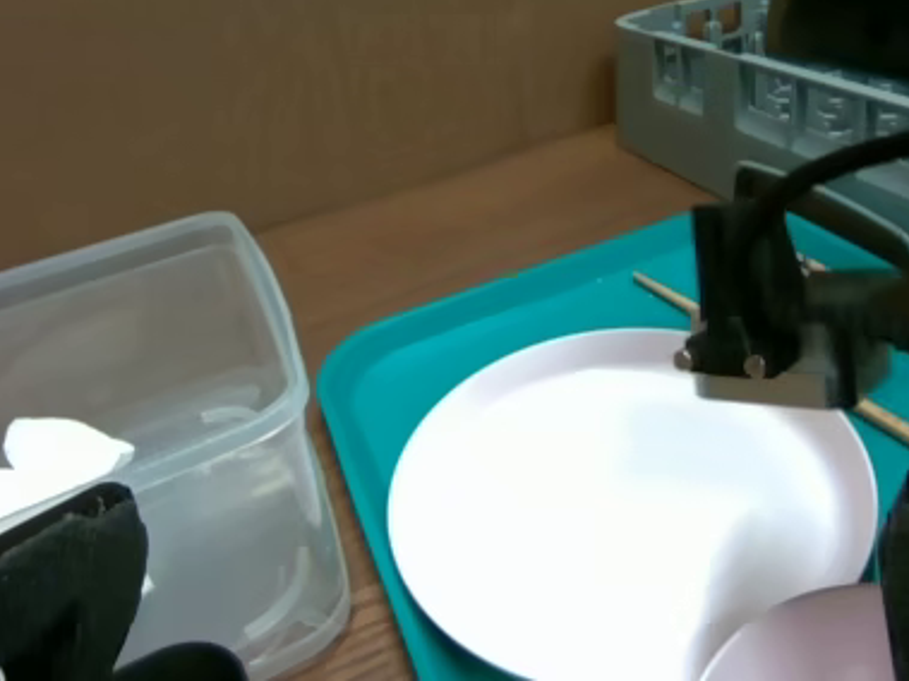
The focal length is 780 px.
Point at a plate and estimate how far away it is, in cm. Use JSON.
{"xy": [622, 511], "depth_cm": 31.0}
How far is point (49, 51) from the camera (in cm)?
50.2
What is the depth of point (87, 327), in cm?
36.5
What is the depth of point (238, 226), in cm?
35.5
